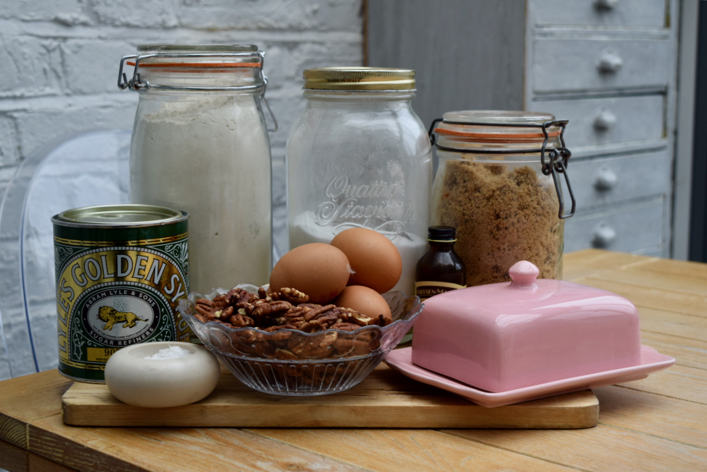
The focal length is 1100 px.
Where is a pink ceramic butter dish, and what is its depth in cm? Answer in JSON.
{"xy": [526, 333], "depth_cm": 67.8}
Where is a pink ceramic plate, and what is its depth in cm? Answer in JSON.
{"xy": [534, 391], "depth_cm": 67.6}
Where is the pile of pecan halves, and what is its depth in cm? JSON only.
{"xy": [289, 319], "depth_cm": 67.4}
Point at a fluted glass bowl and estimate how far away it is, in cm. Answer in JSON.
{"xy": [302, 350], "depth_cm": 65.8}
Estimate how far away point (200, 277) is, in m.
0.798
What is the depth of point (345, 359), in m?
0.668
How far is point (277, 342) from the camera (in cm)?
65.7
